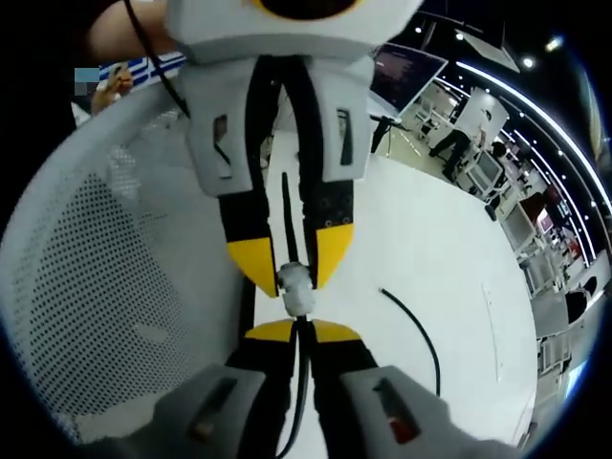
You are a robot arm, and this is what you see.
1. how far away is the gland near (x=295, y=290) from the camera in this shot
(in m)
Approximately 0.109m
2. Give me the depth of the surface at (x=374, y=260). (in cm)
Approximately 33.1cm
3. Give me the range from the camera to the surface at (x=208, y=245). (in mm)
Approximately 267mm
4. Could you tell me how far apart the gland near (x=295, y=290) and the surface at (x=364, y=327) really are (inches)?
Approximately 7.9in
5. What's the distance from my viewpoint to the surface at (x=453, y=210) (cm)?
Approximately 55.0cm
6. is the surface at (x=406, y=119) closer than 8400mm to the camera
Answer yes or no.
Yes
